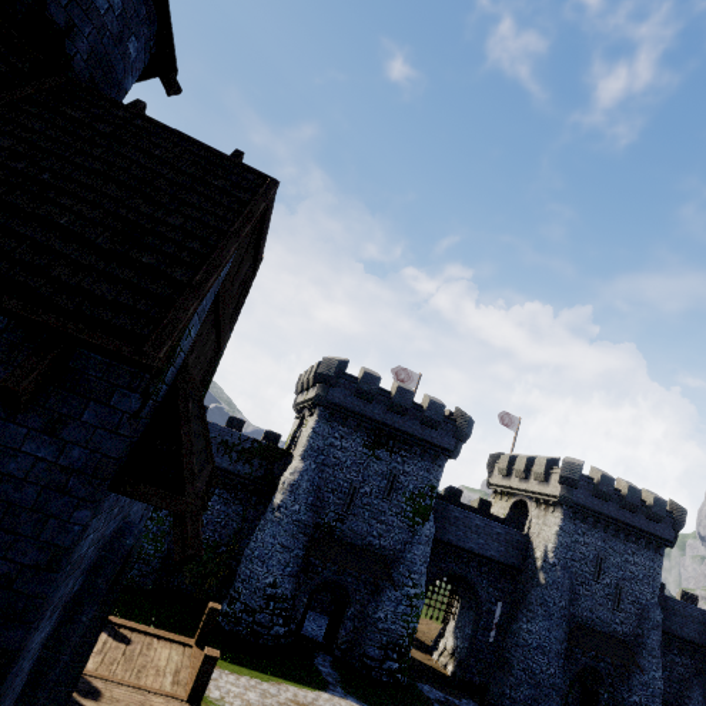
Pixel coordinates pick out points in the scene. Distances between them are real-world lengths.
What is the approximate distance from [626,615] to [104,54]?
4340cm

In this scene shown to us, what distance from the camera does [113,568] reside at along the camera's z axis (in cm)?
567

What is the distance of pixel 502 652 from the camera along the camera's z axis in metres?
33.1

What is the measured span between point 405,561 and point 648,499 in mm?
20400

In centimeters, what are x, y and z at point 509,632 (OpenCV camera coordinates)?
(1138, 2022, 3332)

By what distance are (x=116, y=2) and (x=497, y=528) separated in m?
37.2

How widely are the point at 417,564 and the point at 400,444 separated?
772cm

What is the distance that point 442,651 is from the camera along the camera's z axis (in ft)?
119

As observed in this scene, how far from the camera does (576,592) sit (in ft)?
109

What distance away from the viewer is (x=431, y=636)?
141ft

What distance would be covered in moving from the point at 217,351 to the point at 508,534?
109 feet

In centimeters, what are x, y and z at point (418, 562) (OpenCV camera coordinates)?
(435, 1379, 3027)

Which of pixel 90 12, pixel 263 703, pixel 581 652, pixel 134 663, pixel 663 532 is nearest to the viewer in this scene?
pixel 90 12

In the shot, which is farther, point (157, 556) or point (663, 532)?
point (663, 532)

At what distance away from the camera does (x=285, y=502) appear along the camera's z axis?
28406 mm

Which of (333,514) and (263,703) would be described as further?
(333,514)

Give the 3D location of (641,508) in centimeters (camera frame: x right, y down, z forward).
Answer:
(2232, 1205, 3526)

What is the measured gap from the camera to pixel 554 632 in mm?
31320

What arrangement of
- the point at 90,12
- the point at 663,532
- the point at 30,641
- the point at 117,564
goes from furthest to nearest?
1. the point at 663,532
2. the point at 90,12
3. the point at 117,564
4. the point at 30,641

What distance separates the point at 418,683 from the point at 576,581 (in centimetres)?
1345

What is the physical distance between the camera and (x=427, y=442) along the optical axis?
104 ft

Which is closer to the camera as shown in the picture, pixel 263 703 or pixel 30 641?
pixel 30 641

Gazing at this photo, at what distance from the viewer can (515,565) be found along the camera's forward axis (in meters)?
35.2
